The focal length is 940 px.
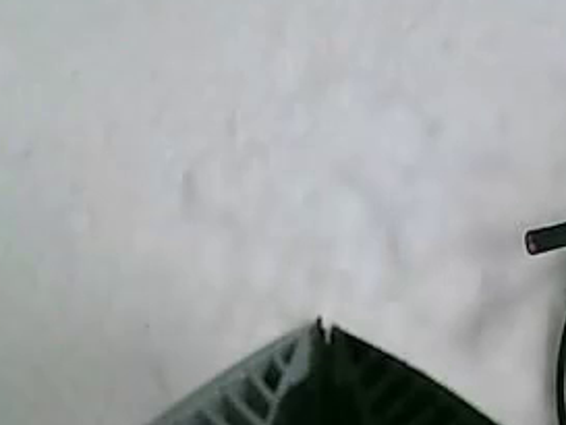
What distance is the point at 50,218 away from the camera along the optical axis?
23.5 centimetres

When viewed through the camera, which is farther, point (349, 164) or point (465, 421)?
point (349, 164)

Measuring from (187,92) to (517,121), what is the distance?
84mm

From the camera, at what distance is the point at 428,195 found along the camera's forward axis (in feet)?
0.716

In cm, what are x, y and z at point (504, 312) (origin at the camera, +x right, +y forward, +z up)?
(4.8, 20.3, -2.2)

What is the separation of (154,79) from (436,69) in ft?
0.240

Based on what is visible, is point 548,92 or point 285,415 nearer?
point 285,415

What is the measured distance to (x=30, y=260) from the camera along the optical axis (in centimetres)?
23.1

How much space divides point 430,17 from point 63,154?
0.327ft

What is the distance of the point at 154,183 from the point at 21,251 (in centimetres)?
3.5

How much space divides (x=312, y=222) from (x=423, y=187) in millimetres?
28

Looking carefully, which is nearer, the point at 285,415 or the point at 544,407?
the point at 285,415

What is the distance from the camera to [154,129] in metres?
0.240

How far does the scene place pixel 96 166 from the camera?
0.783ft

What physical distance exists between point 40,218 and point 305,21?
0.273 ft

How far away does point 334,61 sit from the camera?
0.784ft

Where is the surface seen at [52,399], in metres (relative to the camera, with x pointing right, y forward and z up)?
(-0.050, 0.215, -0.041)

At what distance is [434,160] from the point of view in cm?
22.2

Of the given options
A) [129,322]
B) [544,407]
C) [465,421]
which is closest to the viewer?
[465,421]

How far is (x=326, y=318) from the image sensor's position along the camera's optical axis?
8.29 inches

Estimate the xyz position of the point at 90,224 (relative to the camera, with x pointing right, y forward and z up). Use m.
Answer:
(-0.046, 0.232, -0.003)

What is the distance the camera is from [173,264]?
22.3 centimetres

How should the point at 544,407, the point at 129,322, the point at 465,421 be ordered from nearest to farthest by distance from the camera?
the point at 465,421
the point at 544,407
the point at 129,322
